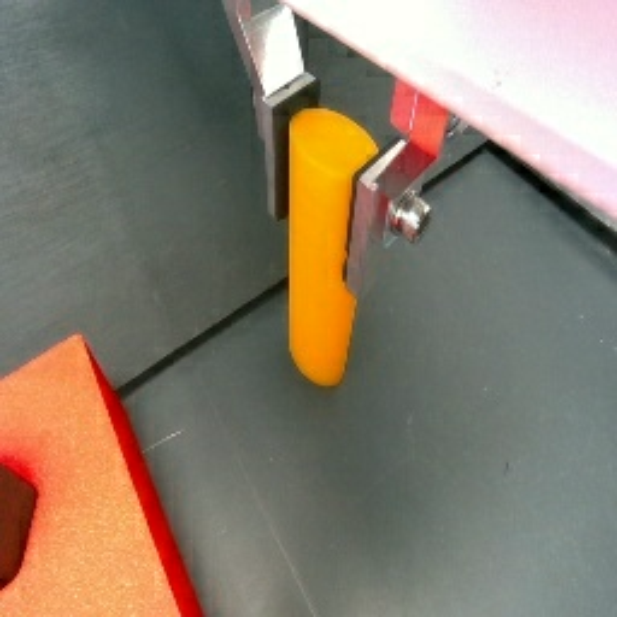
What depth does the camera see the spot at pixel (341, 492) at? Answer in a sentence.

It's about 17.1 cm away.

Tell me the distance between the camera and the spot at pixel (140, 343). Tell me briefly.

Roughly 18.6 cm from the viewpoint.

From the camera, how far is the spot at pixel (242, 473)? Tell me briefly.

17.4 cm.

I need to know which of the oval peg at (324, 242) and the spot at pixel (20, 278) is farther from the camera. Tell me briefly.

Probably the spot at pixel (20, 278).

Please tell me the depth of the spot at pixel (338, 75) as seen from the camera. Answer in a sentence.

It's about 22.4 cm away.

